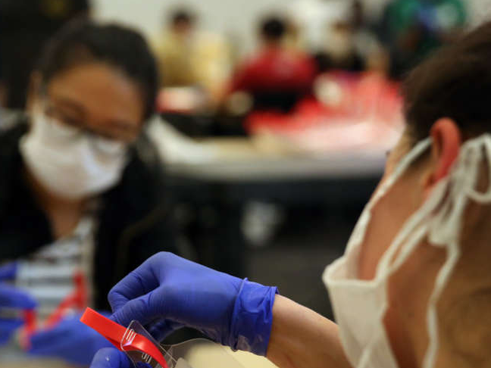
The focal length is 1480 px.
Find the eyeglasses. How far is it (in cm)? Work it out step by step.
Location: (84, 132)
Edge pixels: (40, 105), (123, 154)
Apparent size = √((123 - 40)² + (154 - 105)²) = 96 px
Actual size ≈ 12.3 cm
Distance from the camera = focal length · actual size / apparent size = 1480 · 12.3 / 96 = 189.6 cm
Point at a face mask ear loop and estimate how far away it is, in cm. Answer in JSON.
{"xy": [452, 247], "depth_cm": 104.5}
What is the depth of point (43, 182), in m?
1.956
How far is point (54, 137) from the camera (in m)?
1.887
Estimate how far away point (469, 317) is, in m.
1.052
